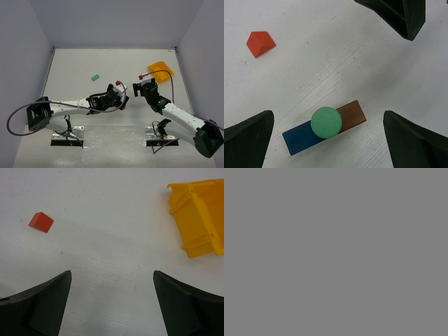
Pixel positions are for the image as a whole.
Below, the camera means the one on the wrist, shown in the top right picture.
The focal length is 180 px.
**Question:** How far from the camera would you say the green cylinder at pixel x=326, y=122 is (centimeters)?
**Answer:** The green cylinder at pixel x=326, y=122 sits about 17.5 centimeters away.

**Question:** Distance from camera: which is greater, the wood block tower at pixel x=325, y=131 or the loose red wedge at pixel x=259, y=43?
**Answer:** The loose red wedge, by depth.

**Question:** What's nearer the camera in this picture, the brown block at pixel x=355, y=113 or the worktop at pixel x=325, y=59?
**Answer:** The brown block is nearer the lens.

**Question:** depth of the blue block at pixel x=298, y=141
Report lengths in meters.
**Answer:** Estimated at 0.229 meters.

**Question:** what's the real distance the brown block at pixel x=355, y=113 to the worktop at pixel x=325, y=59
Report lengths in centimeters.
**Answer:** Roughly 11.5 centimeters in a straight line.

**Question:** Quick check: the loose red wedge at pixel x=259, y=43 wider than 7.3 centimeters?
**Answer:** no

